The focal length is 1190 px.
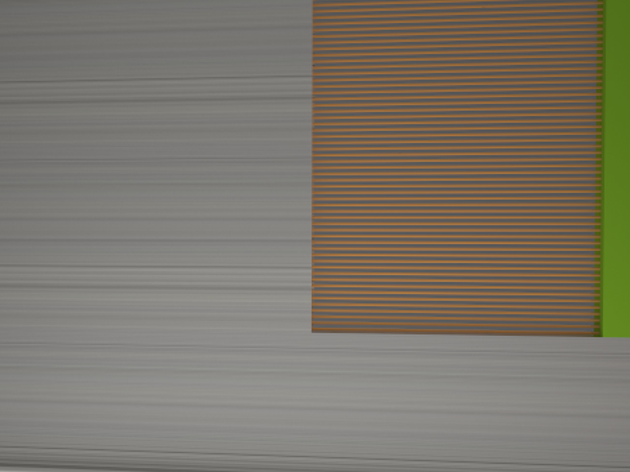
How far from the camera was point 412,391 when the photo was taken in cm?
546

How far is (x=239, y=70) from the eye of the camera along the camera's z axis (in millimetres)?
5472

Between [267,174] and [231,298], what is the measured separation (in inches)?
23.4

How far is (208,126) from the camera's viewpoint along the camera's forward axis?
548 cm

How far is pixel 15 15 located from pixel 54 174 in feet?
2.54

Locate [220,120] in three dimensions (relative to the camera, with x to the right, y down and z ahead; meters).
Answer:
(-0.44, -0.53, 5.48)

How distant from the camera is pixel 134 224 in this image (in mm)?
5506

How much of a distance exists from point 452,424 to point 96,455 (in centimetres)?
165

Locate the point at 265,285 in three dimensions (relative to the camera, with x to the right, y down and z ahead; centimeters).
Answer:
(-23, 23, 548)

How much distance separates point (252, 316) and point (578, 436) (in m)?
1.53

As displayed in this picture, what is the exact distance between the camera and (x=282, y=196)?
18.0 feet

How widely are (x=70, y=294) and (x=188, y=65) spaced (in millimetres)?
1203

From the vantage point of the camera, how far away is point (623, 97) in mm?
5397

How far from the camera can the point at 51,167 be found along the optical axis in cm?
552

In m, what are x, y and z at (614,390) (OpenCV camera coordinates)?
(1.30, 0.68, 5.42)

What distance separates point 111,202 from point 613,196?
2.24 meters

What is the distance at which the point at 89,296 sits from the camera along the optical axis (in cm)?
552

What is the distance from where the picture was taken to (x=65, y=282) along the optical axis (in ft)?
18.1
